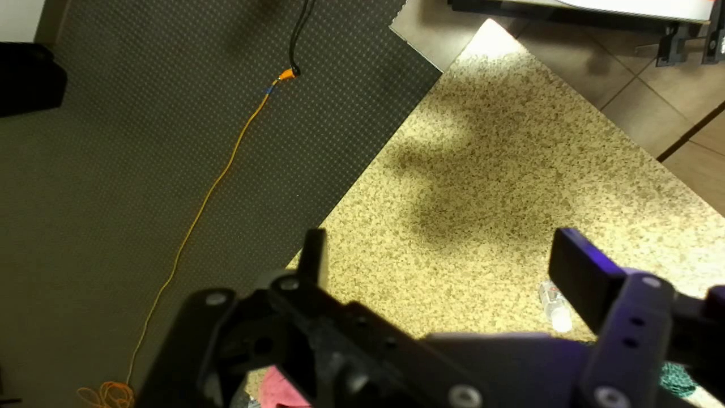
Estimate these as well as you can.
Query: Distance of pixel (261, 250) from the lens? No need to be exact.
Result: ~182 centimeters
